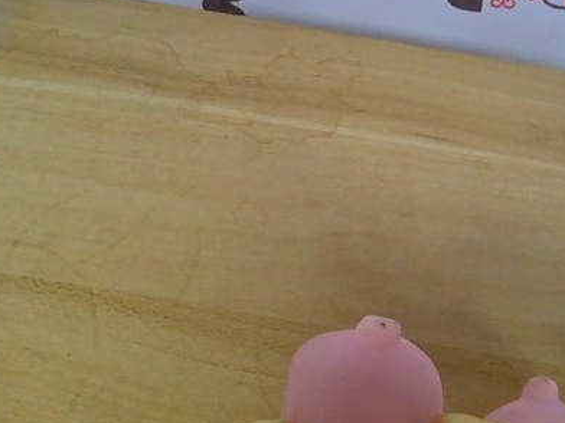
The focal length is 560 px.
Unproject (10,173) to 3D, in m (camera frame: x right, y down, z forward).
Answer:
(-0.077, -0.011, 0.170)

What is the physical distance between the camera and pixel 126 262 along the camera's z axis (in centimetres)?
15.1

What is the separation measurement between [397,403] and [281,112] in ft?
0.40

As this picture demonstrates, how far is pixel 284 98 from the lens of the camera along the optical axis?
191mm

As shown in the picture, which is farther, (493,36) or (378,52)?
(493,36)

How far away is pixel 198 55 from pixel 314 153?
6.1cm

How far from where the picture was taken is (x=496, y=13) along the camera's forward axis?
1.241 ft

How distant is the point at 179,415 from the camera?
4.99 inches

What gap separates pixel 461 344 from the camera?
0.14 meters

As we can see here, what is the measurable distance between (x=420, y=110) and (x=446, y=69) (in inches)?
1.03

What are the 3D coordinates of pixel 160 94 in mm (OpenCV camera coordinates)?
(-39, -38, 191)

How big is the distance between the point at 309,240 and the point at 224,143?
0.147ft

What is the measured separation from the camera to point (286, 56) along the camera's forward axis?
20.4 cm

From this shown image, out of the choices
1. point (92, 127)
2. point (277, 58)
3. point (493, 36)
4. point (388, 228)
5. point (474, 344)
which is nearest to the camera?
point (474, 344)

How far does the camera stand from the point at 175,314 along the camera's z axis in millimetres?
142

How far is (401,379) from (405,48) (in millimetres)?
155

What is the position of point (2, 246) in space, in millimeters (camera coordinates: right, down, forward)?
(-72, 9, 155)

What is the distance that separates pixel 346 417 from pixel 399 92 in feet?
0.45

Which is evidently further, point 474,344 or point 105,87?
point 105,87

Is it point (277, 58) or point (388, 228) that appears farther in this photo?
point (277, 58)

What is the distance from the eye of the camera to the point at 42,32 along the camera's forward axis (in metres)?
0.21

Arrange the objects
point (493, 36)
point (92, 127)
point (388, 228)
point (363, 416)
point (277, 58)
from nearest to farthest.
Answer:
1. point (363, 416)
2. point (388, 228)
3. point (92, 127)
4. point (277, 58)
5. point (493, 36)

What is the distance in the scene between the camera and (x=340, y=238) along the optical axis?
0.511 feet
